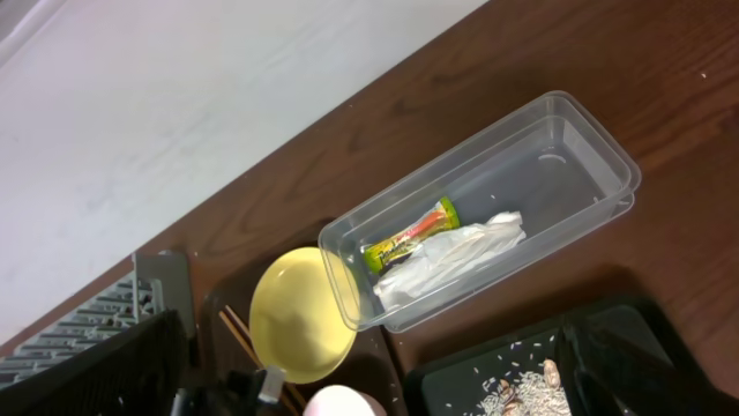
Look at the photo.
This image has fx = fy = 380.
### how far away is the spot at (40, 304) from the spot at (508, 94)
I need it in mm. Leave out the unit.
1025

### Say which is more distant from the camera: the spot at (508, 94) or the spot at (40, 304).
spot at (40, 304)

### Estimate how far from the lens the spot at (311, 49) is. I need it in mm. Leave out the unit.
544

### What depth does the camera see the spot at (198, 116) at (mm)? Leave out the unit.
570

### camera to the spot at (327, 46) distance pls
I need it in mm. Leave out the unit.
550

### From where this photo was taken, how far away is the spot at (551, 200) (mm)? Leave out the unit.
442

